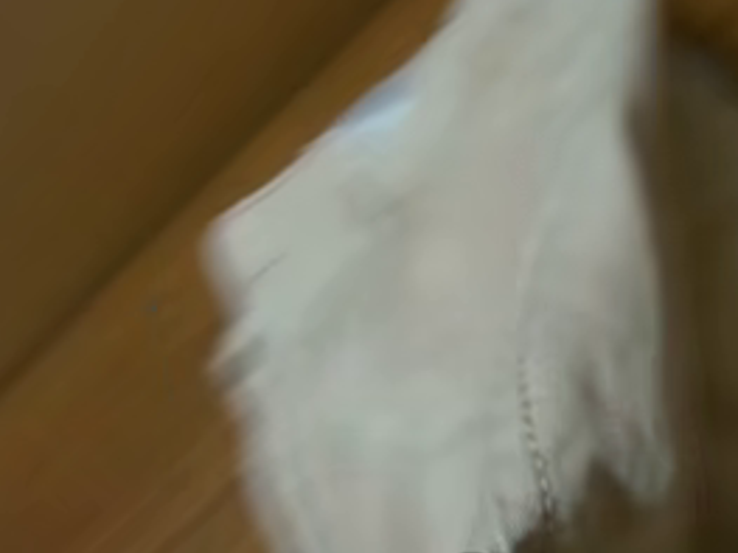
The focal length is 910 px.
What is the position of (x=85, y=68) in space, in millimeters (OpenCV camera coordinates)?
(-134, -101, 465)

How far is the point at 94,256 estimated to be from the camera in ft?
1.76

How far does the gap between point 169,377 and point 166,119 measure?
0.14 metres

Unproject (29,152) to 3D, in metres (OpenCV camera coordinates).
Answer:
(-0.165, -0.061, 0.481)

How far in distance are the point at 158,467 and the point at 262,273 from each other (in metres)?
0.12

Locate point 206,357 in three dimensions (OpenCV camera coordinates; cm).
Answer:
(-7.9, 4.1, 47.6)

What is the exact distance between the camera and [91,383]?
0.52m

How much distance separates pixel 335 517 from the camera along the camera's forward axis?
13.37 inches

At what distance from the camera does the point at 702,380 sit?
11.41 inches

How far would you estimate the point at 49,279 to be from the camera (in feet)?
1.75

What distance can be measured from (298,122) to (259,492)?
0.669 feet

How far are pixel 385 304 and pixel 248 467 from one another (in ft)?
0.40

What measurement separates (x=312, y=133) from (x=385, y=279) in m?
0.16

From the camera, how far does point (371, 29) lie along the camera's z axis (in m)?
0.51

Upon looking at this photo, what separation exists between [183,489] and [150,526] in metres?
0.03

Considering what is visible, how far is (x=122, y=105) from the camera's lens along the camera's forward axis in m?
0.49

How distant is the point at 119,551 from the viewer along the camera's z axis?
0.46m

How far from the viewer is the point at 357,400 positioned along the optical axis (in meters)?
0.34
